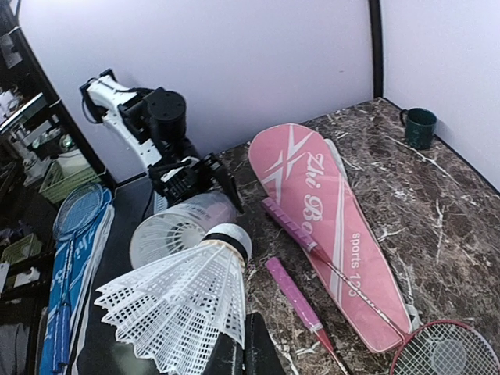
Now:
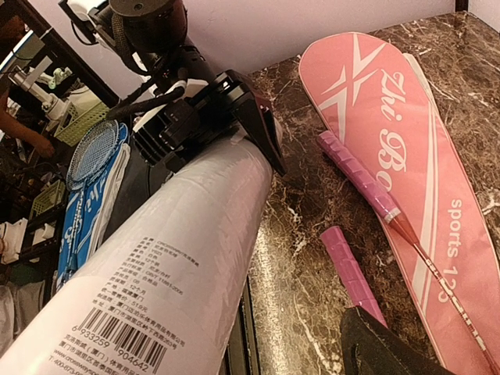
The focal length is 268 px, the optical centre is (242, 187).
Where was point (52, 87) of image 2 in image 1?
[35, 146]
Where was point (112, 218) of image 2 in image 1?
[102, 263]
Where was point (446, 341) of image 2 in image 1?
[359, 320]
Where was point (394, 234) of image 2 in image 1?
[314, 258]
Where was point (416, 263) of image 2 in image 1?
[331, 274]
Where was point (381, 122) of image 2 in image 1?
[306, 189]
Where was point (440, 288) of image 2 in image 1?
[349, 288]
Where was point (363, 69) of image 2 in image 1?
[295, 153]
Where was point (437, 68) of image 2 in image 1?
[350, 147]
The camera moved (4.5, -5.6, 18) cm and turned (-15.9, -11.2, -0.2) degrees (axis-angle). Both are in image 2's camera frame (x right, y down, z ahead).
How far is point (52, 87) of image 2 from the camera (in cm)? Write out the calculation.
In image 1: (35, 146)
Lens distortion: too large to triangulate
Depth by eye ≈ 90.3 cm
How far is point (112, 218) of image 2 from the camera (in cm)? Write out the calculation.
In image 1: (102, 263)
Lens distortion: too large to triangulate
Depth by eye ≈ 54.2 cm
